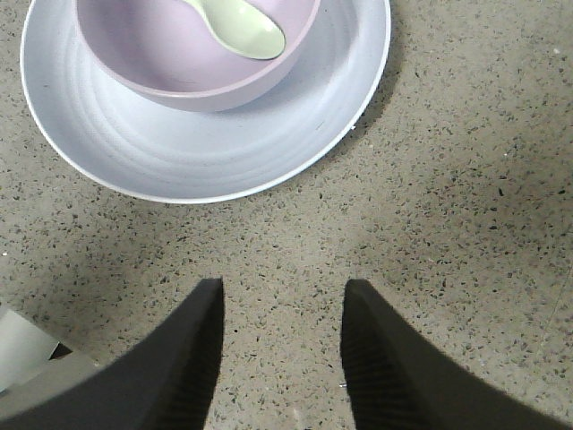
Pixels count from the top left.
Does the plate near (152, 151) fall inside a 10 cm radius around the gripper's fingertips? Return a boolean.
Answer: false
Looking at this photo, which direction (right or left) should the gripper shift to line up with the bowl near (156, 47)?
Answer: left
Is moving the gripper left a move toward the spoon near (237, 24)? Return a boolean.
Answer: true
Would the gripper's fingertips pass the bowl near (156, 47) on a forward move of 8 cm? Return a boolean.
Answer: false
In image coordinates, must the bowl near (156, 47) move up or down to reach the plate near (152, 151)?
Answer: down
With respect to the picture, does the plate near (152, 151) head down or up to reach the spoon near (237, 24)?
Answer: up
